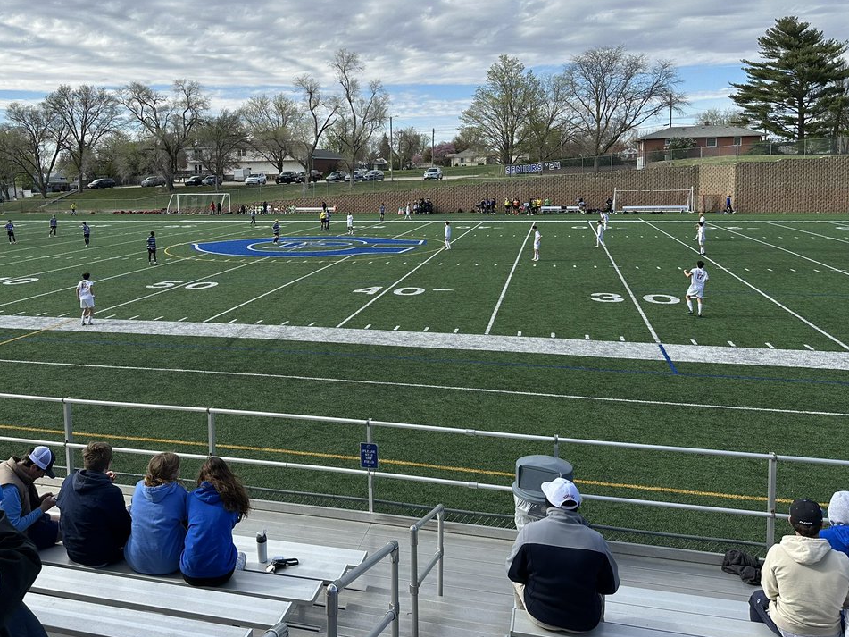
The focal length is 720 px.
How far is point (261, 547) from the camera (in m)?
5.94
